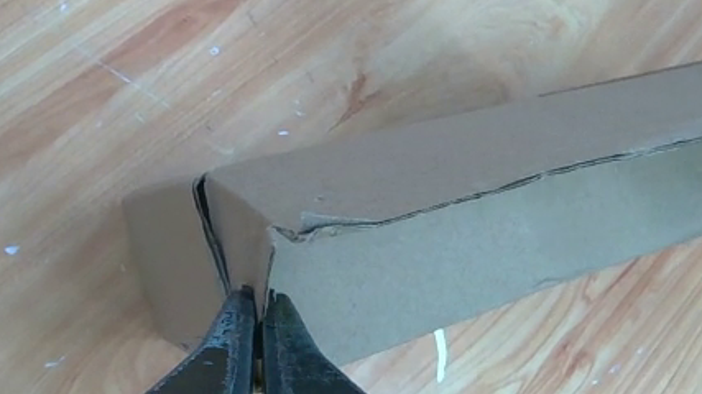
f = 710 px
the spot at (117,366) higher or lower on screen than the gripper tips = lower
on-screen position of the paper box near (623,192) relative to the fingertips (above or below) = above
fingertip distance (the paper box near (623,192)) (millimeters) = 104
